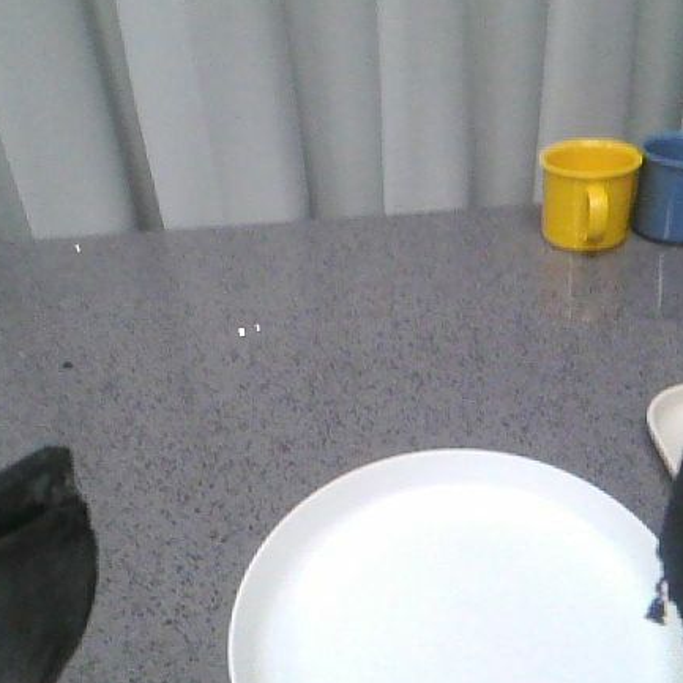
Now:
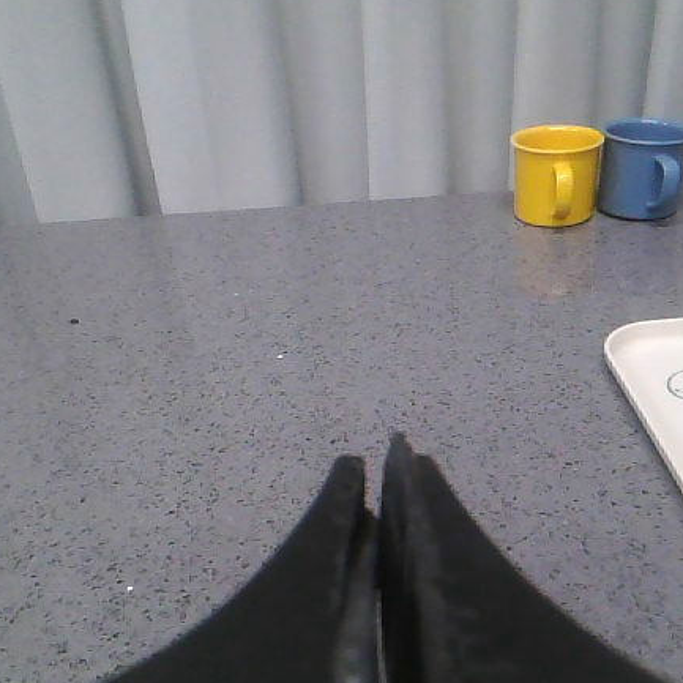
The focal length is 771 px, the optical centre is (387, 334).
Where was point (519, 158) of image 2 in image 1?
[548, 178]
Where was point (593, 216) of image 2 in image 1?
[628, 238]
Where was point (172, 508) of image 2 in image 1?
[170, 617]
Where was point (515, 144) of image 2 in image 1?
[543, 162]
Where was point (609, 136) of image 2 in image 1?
[648, 155]
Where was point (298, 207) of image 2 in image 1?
[309, 223]
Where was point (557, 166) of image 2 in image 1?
[591, 190]
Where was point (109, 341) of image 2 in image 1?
[105, 391]
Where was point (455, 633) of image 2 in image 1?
on the gripper
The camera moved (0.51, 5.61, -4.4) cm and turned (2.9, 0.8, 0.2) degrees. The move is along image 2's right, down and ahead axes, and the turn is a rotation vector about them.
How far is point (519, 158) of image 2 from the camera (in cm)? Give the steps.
In image 1: (548, 178)
Lens distortion: small
With the camera's turn undone = (548, 178) rotated by (-2.9, -0.8, -0.2) degrees = (535, 218)
Disparity in y = 218 - 158 = 60 px
Pixels from centre = 218 - 334 = -116 px
Depth = (focal length * move down - pixels from centre * move ahead) / disparity = (771 * 5.61 - (-116) * (-4.4)) / 60 = (4325.31 - 510.4) / 60 = 3814.91 / 60 = 63.6 cm
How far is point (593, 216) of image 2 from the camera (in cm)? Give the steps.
In image 1: (628, 238)
Lens distortion: small
With the camera's turn undone = (628, 238) rotated by (-2.9, -0.8, -0.2) degrees = (615, 277)
Disparity in y = 277 - 216 = 61 px
Pixels from centre = 277 - 334 = -57 px
Depth = (focal length * move down - pixels from centre * move ahead) / disparity = (771 * 5.61 - (-57) * (-4.4)) / 61 = (4325.31 - 250.8) / 61 = 4074.51 / 61 = 66.8 cm
